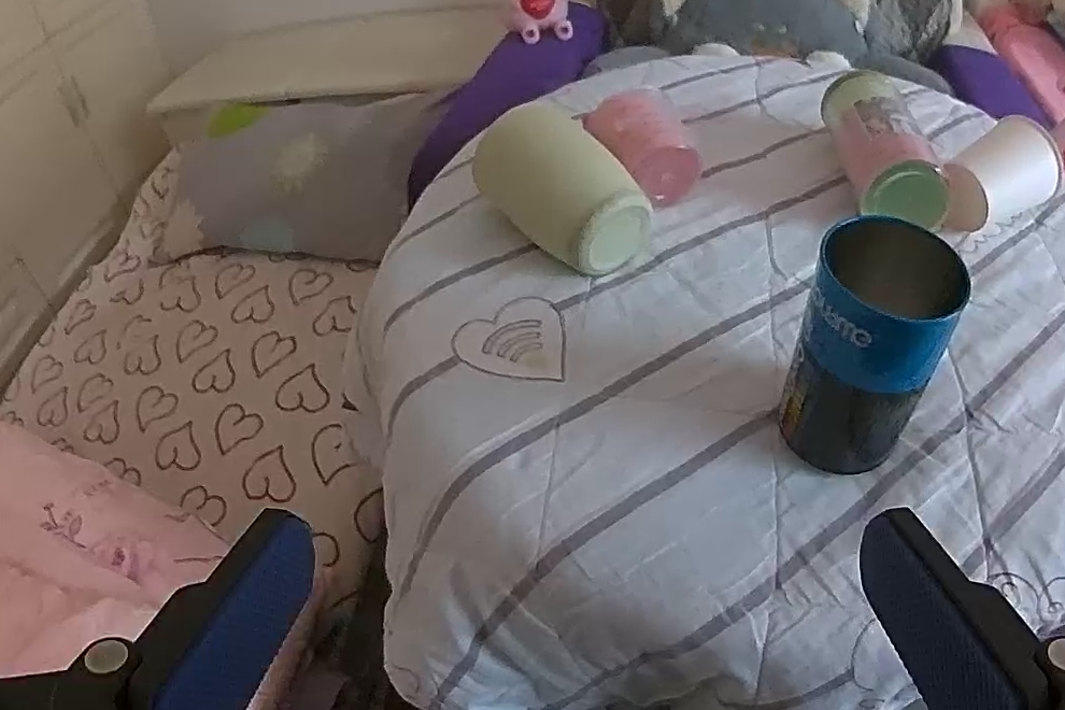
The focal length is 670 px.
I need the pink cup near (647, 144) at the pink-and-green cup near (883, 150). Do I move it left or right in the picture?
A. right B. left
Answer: A
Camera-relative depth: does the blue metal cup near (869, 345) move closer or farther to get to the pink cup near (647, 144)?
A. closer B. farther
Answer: B
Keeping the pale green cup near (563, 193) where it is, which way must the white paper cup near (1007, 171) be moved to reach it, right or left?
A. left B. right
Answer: A
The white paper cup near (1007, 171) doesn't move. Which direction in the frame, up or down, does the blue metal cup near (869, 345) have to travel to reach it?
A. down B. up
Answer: B
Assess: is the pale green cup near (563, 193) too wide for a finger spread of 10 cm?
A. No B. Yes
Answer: A
